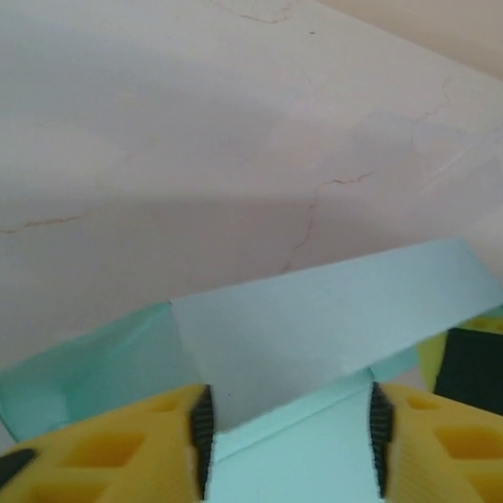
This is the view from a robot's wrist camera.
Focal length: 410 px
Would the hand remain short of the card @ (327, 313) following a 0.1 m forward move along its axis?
no
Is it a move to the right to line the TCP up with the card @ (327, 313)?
yes
